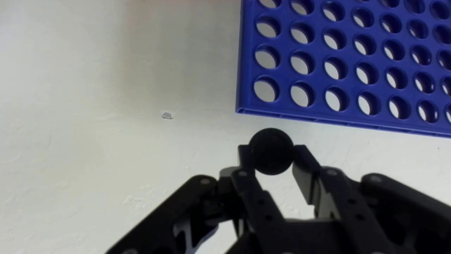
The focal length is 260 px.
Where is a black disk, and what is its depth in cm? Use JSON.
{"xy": [271, 150], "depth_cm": 16.7}
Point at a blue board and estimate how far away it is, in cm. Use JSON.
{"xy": [317, 63], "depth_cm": 23.4}
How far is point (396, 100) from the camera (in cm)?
25.1
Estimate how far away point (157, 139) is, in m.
0.31
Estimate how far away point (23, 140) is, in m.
0.28
